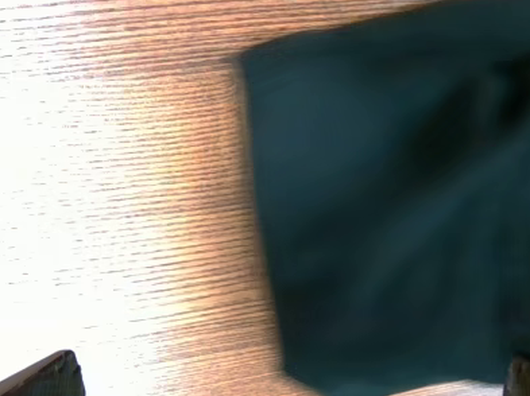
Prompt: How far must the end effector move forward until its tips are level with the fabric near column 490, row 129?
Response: approx. 11.9 cm

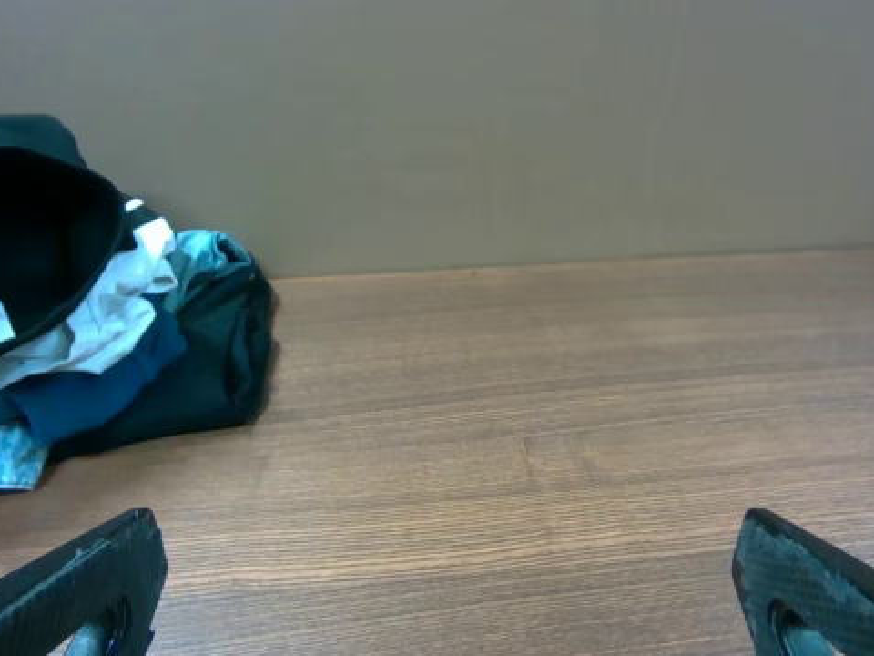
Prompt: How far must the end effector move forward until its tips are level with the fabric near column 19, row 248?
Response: approx. 25.4 cm

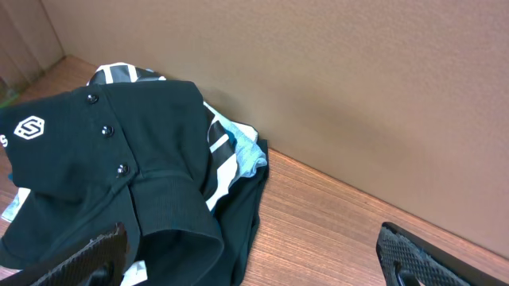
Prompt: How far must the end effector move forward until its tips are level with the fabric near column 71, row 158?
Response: approx. 13.6 cm

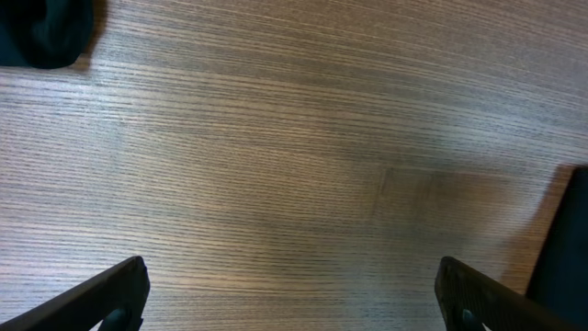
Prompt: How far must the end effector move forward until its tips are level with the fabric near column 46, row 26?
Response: approx. 7.3 cm

